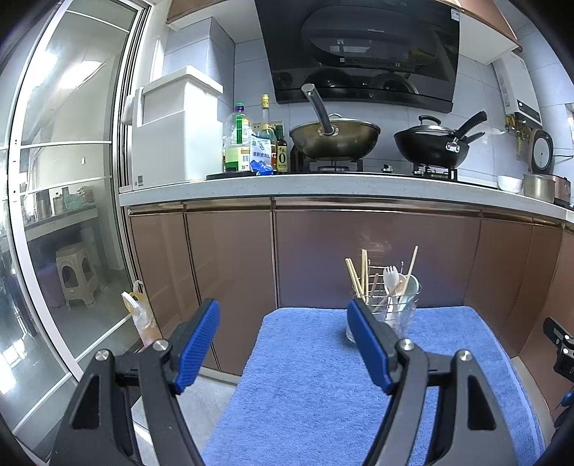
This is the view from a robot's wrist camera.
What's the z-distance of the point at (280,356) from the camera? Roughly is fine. 0.40 m
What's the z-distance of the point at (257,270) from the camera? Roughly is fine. 0.56 m
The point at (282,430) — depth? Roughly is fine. 0.24 m
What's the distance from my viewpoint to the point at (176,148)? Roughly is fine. 0.51 m
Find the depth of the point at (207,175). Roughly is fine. 0.57 m
